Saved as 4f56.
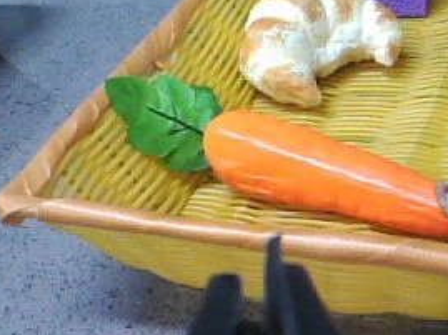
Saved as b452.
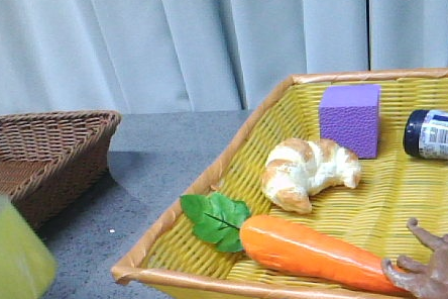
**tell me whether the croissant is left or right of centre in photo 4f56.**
right

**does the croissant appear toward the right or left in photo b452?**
right

